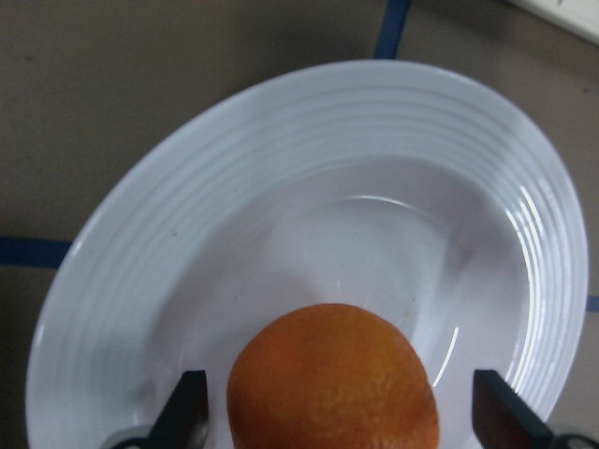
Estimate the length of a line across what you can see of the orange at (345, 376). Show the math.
Actual size: about 7.5 cm
Opposite edges: (229, 376), (426, 376)
Size in the image = 426 - 229 = 197 px
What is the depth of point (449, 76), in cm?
16.7
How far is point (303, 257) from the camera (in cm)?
19.7
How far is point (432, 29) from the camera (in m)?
0.200
